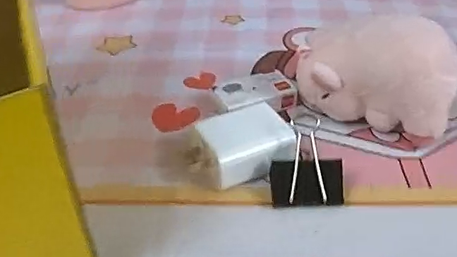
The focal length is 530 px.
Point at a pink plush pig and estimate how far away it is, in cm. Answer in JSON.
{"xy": [379, 78], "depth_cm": 30.8}
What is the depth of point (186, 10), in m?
0.48
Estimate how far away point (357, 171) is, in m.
0.32
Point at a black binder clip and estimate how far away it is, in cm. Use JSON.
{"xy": [306, 182], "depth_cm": 29.3}
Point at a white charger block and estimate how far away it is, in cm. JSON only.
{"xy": [241, 145], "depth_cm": 29.1}
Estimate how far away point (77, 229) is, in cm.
22.1
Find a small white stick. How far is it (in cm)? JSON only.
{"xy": [255, 90], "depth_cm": 35.4}
